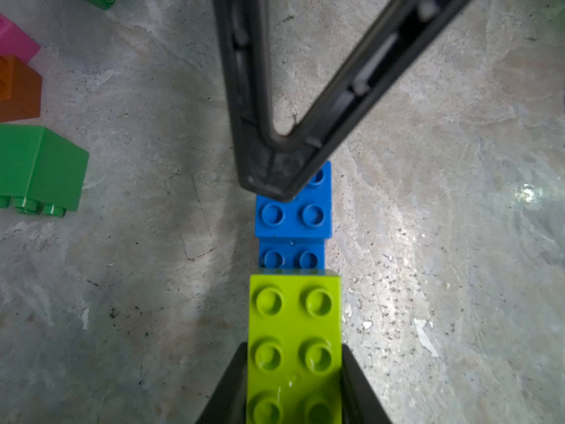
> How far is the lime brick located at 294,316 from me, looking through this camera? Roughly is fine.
79 millimetres.
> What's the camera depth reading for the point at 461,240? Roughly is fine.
145 millimetres.
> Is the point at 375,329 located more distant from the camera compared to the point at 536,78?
No.
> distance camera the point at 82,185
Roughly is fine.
163 millimetres.
